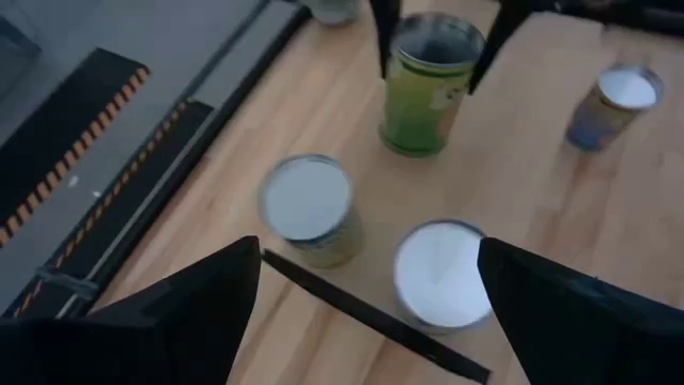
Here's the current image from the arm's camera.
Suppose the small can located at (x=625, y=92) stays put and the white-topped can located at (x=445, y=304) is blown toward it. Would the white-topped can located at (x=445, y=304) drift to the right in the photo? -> Yes
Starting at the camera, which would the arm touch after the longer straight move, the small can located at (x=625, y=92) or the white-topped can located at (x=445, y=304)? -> The small can
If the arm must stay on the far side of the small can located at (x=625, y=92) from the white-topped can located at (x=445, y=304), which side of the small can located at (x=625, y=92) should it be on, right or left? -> Right
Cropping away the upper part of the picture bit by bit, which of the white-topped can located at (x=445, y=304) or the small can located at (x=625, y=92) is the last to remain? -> The white-topped can
